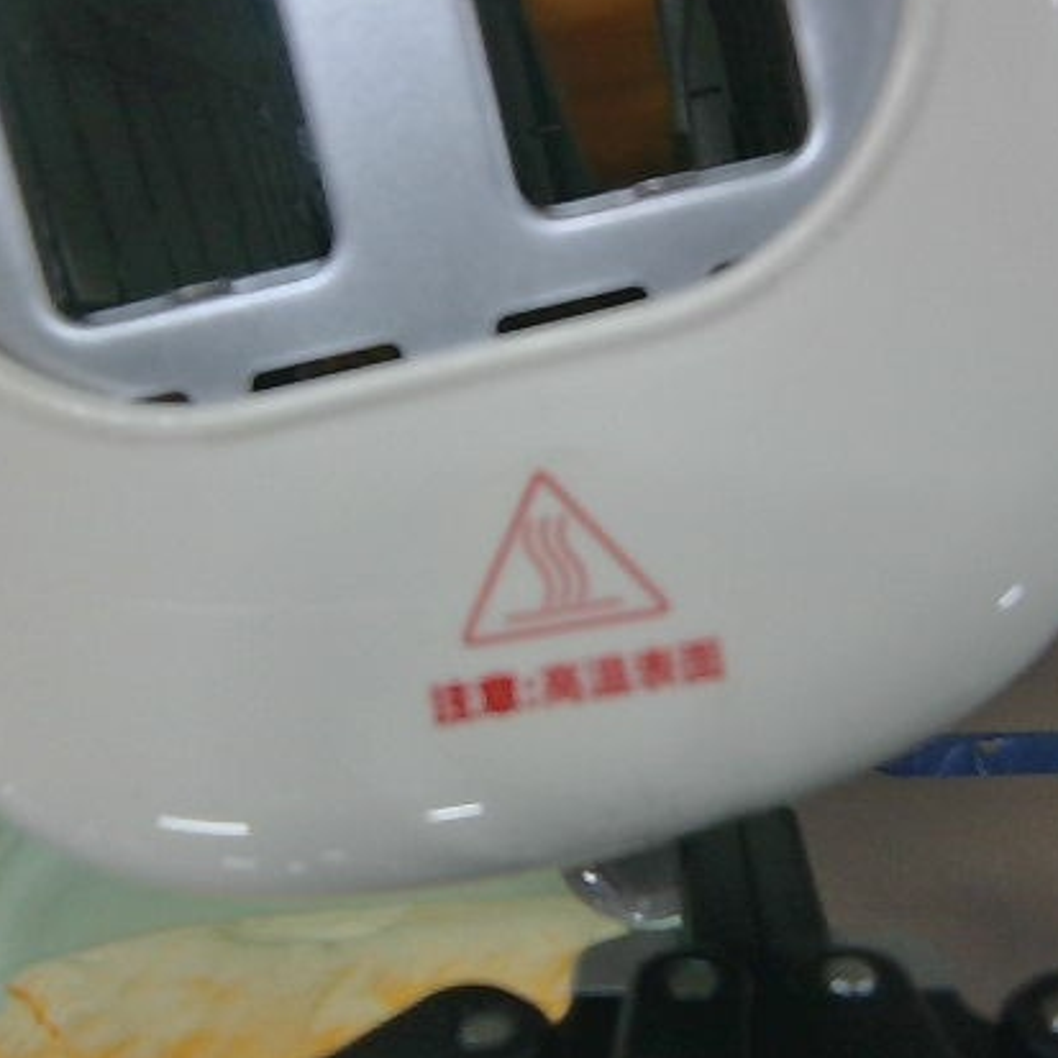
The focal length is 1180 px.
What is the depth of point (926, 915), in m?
0.271
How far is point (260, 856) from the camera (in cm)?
10.7
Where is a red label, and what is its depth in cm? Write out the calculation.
Position in the image: (559, 577)
Edge pixels: (501, 642), (606, 537)
Size in the image = √((606 - 501)² + (642 - 537)²) = 148 px
Physical size ≈ 1.3 cm
Distance from the camera = focal length × physical size / size in the image = 1180 × 1.3 / 148 = 10.4 cm
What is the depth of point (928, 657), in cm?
10.6
